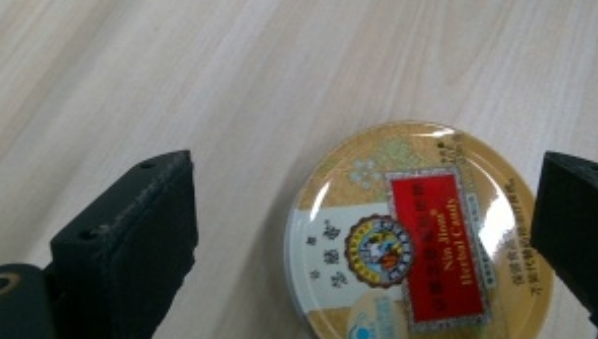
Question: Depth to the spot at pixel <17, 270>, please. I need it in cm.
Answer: 6.7 cm

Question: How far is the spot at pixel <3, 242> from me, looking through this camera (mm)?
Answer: 133 mm

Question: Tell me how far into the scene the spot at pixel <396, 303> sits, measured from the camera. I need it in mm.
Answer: 108 mm

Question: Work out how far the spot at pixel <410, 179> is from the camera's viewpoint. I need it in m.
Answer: 0.117 m

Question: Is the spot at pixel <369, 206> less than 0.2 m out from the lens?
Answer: Yep

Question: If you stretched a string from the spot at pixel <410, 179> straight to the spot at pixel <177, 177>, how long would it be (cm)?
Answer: 6.2 cm

